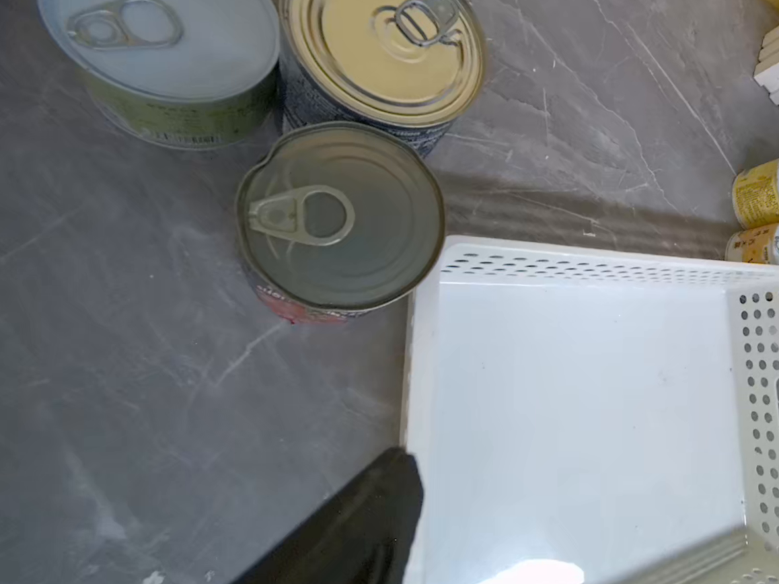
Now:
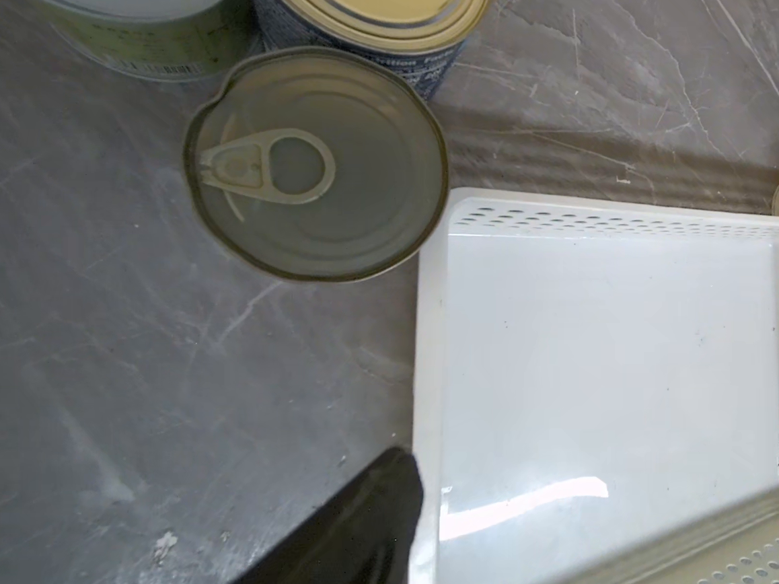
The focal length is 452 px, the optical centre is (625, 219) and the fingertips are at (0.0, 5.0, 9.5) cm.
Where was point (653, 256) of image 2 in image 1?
[618, 300]
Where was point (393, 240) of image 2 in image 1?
[398, 276]
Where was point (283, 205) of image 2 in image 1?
[312, 246]
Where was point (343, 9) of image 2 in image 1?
[365, 92]
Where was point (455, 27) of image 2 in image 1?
[452, 106]
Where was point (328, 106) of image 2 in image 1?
[351, 168]
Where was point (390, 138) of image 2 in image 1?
[399, 193]
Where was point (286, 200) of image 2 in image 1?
[315, 242]
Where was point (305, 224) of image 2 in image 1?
[328, 262]
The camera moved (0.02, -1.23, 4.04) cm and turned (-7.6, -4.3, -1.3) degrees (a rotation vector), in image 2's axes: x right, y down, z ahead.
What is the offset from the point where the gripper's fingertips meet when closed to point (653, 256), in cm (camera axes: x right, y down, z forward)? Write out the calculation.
Match in image 1: (618, 300)
Lens distortion: small, but non-square pixels can throw off triangulation
Estimated depth ≈ 35.3 cm
Right of the camera ≈ 2.2 cm
Down from the camera ≈ 2.7 cm
From the fingertips = (right, down, depth) - fingertips = (2.2, 2.7, 35.3) - (0.0, 5.0, 9.5) = (2.2, -2.3, 25.8) cm
Is that point where the fingertips would close? no
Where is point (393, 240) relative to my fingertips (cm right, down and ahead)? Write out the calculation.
Match in image 1: (398, 276)
Lens distortion: small
With the camera's turn undone = (398, 276) rotated by (7.6, 4.3, 1.3) degrees = (440, 210)
Shift in x = 440 - 393 = 47 px
Pixels from centre = 440 - 625 = -185 px
Depth = (focal length * move right - pixels from centre * move ahead) / shift = (452 * 0.02 - (-185) * 4.04) / 47 = (9.04 - (-747.4)) / 47 = 756.44 / 47 = 16.1 cm
Right of the camera = (x - centre x) * depth / focal length = (393 - 625) * 16.1 / 452 = -8.3 cm
Down from the camera = (y - centre y) * depth / focal length = (240 - 219) * 16.1 / 452 = 0.7 cm
From the fingertips = (right, down, depth) - fingertips = (-8.3, 0.7, 16.1) - (0.0, 5.0, 9.5) = (-8.3, -4.3, 6.6) cm
Is that point where the fingertips would close? no
